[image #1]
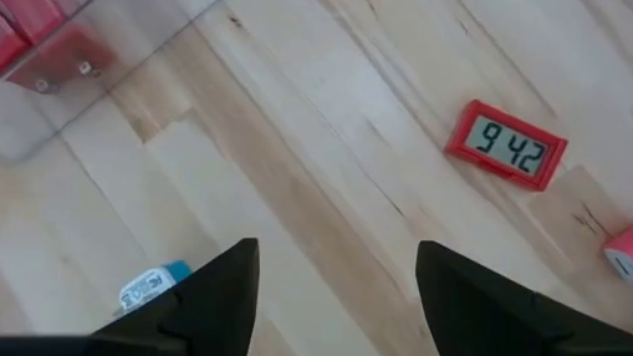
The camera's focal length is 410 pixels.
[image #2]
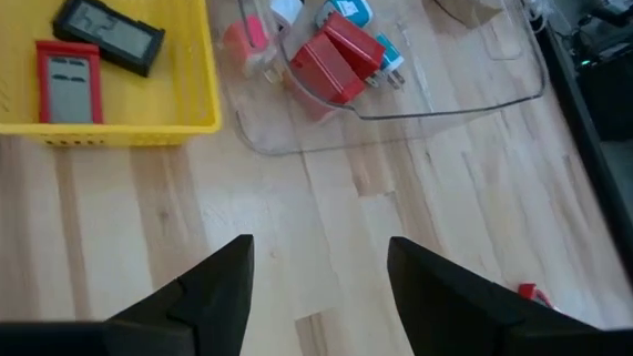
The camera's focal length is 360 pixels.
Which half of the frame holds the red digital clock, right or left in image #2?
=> left
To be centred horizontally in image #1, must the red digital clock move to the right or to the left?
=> left
